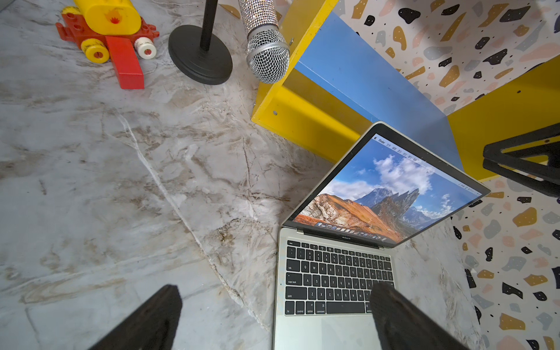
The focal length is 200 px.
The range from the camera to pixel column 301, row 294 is 31.3 centimeters.
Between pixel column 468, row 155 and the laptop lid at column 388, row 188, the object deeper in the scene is pixel column 468, row 155.
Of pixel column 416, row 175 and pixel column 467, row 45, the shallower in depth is pixel column 416, row 175.
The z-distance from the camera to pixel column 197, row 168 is 29.6 centimeters.
